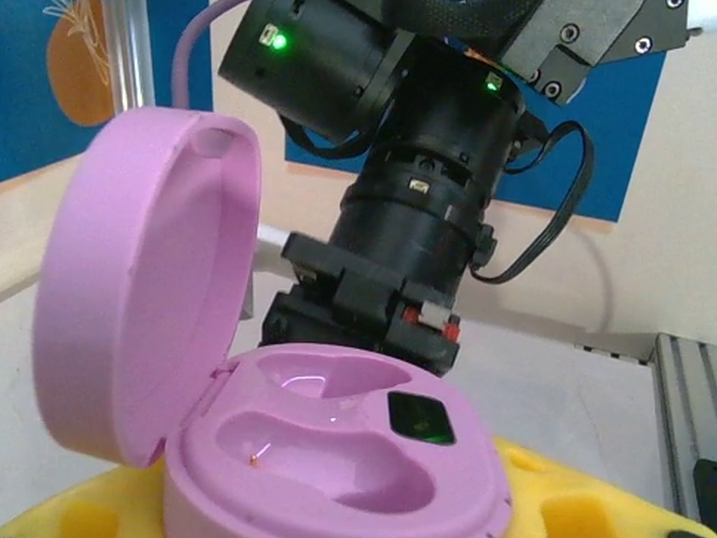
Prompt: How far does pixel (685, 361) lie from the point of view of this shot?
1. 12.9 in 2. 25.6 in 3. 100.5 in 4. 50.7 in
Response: 2

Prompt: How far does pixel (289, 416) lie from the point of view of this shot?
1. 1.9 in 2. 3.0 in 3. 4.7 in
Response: 2

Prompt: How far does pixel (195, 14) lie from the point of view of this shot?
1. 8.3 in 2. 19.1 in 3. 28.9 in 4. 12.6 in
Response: 3

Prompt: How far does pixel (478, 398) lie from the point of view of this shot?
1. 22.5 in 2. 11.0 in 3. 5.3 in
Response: 1

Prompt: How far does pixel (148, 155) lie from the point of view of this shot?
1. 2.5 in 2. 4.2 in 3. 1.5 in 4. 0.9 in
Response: 1

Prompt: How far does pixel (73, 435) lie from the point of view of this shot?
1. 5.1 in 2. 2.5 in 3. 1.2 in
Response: 2

